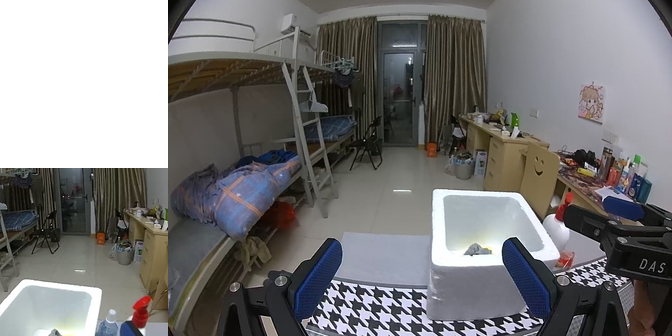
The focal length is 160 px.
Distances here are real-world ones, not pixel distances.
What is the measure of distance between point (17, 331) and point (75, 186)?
147.93 inches

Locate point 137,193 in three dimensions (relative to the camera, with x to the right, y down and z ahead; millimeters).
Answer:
(1244, -1350, 3341)

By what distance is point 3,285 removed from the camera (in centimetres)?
173.3

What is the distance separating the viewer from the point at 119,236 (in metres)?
3.042

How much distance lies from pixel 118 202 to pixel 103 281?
6.995ft

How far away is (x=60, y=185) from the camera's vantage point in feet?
11.849

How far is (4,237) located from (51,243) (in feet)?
5.154

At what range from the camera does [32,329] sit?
341 mm

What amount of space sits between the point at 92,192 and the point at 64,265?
2.062m

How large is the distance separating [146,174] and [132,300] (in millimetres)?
2897

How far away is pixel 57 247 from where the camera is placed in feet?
10.500

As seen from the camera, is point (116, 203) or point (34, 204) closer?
point (34, 204)

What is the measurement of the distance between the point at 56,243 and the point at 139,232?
1.779m

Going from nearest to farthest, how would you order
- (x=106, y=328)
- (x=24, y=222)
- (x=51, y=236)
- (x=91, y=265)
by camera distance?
(x=106, y=328) → (x=91, y=265) → (x=24, y=222) → (x=51, y=236)

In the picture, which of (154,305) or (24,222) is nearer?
(154,305)

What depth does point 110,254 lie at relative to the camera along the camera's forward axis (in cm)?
272.8

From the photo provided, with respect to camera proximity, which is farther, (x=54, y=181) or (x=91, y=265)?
(x=54, y=181)

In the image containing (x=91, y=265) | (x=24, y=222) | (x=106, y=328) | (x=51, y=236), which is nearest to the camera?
(x=106, y=328)

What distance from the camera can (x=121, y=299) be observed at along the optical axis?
1.714 meters

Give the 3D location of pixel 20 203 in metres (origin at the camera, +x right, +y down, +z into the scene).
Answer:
(-1.497, -1.230, 3.572)

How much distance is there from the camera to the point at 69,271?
228.5 centimetres

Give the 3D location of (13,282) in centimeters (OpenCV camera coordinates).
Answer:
(-94.1, 39.8, 195.0)

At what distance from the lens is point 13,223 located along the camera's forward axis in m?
2.926
